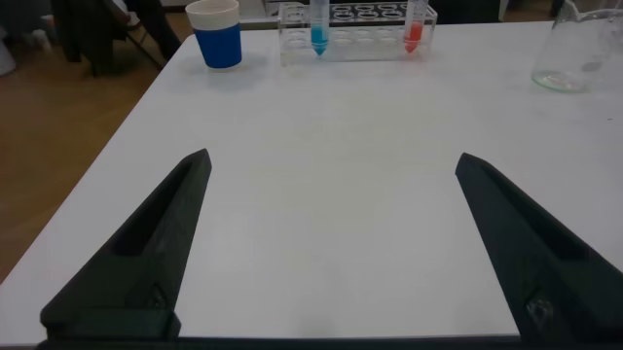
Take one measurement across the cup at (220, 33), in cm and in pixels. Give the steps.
Physical size ≈ 6.3 cm
Edges: (196, 35), (240, 33)
Apparent size = √((240 − 196)² + (35 − 33)²) = 44 px
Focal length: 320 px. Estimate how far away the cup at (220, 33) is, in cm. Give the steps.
Depth = focal length × physical size / apparent size = 320 × 6.3 / 44 = 45.8 cm
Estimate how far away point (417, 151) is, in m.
0.346
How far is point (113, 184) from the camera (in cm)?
32.2
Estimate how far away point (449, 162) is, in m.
0.331
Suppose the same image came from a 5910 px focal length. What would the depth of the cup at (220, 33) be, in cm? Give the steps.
Depth = focal length × physical size / apparent size = 5910 × 6.3 / 44 = 846.2 cm
